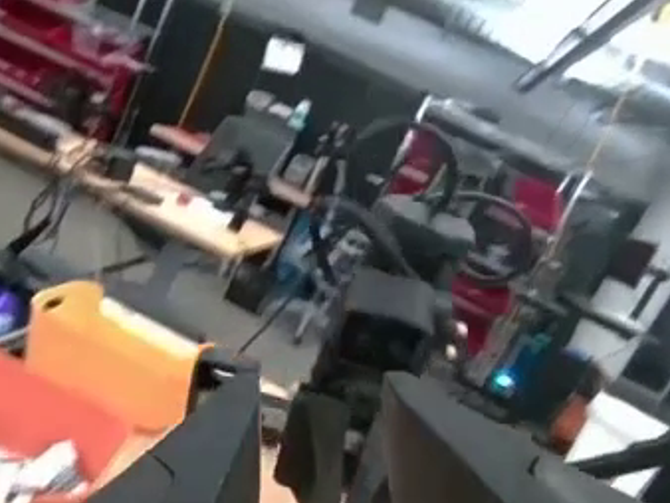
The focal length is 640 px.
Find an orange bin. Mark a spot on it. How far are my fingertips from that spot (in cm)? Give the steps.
Where the fingertips would meet: pixel (326, 407), depth ≈ 11.0 cm
Orange bin: pixel (96, 341), depth ≈ 67.3 cm
Forward = object depth - fingertip depth = 67.3 - 11.0 = 56.3 cm
Right of the fingertips ≈ -18.9 cm
Down from the fingertips ≈ 3.0 cm
Distance = √(forward² + right² + down²) = √(56.3² + (-18.9)² + 3.0²) = 59.5 cm
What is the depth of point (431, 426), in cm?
8.3
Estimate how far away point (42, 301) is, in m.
0.718
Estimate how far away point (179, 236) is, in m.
2.030
